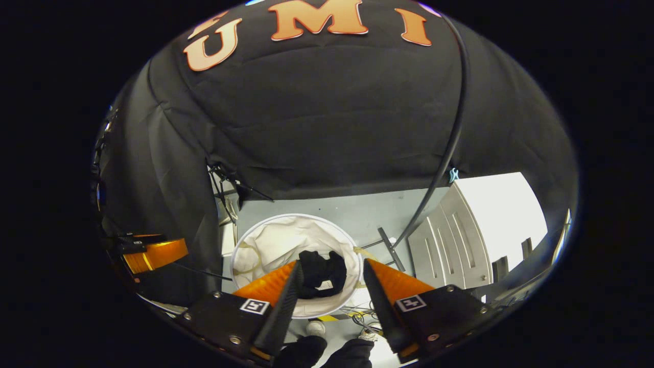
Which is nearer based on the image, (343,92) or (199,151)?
(343,92)

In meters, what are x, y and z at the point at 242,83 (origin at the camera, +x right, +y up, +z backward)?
(-0.380, 0.531, -0.502)

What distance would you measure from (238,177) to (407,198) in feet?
4.215

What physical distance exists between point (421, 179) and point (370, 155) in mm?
547

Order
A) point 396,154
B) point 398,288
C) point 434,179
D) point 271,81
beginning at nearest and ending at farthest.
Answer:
point 398,288 < point 434,179 < point 271,81 < point 396,154

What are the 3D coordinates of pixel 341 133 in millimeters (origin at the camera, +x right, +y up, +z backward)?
(68, 326, -806)

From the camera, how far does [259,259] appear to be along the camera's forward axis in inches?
20.62

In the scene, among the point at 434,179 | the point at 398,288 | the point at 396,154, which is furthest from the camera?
the point at 396,154

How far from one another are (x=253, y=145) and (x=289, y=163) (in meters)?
0.261

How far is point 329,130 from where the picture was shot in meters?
0.787

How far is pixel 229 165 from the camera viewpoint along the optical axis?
910 millimetres

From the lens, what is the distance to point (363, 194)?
1239mm

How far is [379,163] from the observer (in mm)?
1005

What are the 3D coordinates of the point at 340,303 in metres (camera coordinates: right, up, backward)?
(0.035, -0.371, -0.347)

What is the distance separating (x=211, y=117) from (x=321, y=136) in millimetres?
628

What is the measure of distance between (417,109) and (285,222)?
868 mm

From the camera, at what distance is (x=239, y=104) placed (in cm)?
59.4

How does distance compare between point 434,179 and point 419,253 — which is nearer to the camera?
point 434,179

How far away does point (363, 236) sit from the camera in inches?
39.27

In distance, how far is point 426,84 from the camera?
515mm

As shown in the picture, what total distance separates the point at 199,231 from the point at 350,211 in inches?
41.21

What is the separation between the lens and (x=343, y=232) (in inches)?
19.92

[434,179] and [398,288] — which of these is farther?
[434,179]
